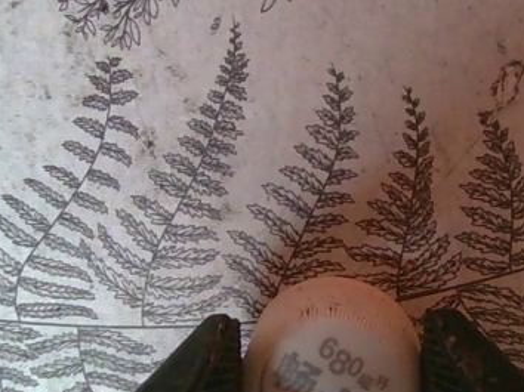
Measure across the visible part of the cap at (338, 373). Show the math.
True size ≈ 2.8 cm
Edges: (244, 371), (417, 376)
Apparent size = √((417 - 244)² + (376 - 371)²) = 173 px
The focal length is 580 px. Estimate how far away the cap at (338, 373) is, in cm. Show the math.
Distance from the camera = focal length × true size / apparent size = 580 × 2.8 / 173 = 9.4 cm
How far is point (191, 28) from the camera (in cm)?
9.6
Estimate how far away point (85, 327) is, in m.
0.108
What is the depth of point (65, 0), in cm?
9.8
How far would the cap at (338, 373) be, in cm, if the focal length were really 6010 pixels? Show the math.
Distance from the camera = focal length × true size / apparent size = 6010 × 2.8 / 173 = 97.3 cm
